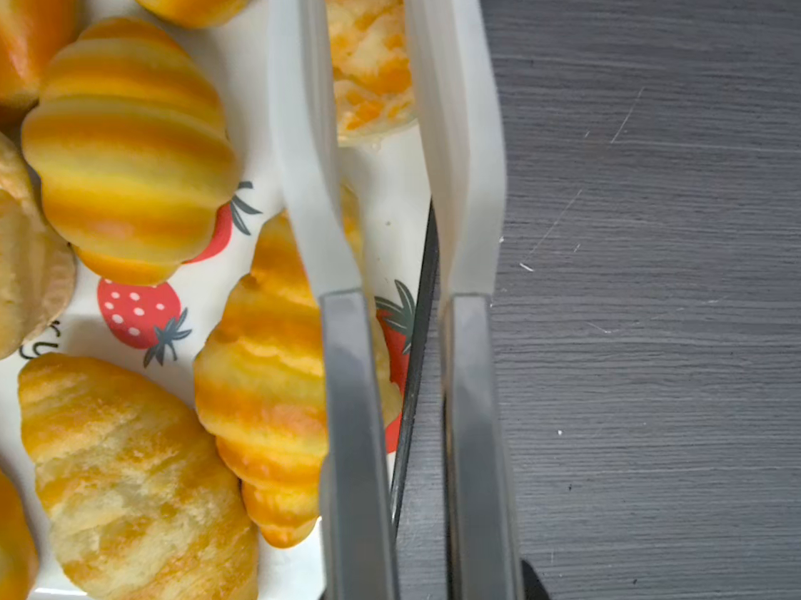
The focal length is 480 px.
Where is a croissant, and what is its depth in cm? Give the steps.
Location: (260, 362)
Endpoints: (252, 264), (268, 541)
Span in the image = sqrt((268 - 252)^2 + (541 - 264)^2) = 277 px
Physical span: about 11.1 cm
Depth = focal length * physical span / span in the image = 480 * 11.1 / 277 = 19.2 cm
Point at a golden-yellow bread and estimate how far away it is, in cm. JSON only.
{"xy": [150, 528], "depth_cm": 17.9}
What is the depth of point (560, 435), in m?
0.244
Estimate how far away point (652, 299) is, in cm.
24.0
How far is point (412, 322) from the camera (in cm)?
21.7
